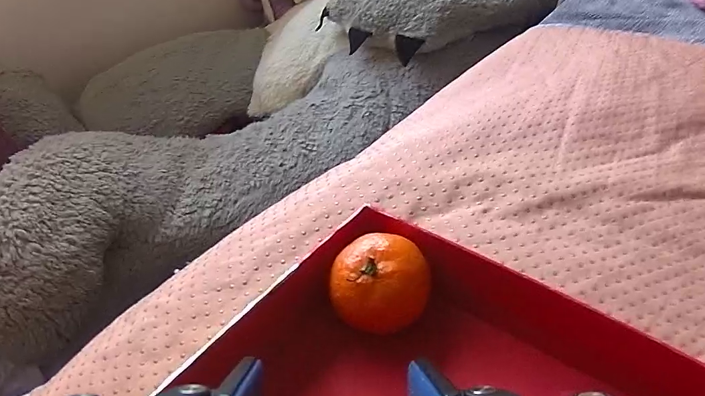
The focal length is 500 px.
### From the camera's view, a person staring at the orange near (379, 282) hears 'look at the grey plush toy'. Which way do they turn, right or left?
left

### Assuming the grey plush toy and the orange near (379, 282) were identical in real size, which would cover fewer pixels, the orange near (379, 282) or the grey plush toy?
the grey plush toy

### Is the claim 'the orange near (379, 282) is nearer the camera than the grey plush toy' true?
yes

### In an unmirrored copy of the camera image, which side of the orange near (379, 282) would the grey plush toy appear on: right or left?
left

### Assuming grippers parked at each side edge of the image and the closer one picks things up, will the left gripper pick up the red tray near (563, 316)?
no

### If this photo were turned upside down, which would then appear higher in it: the grey plush toy or the orange near (379, 282)?
the orange

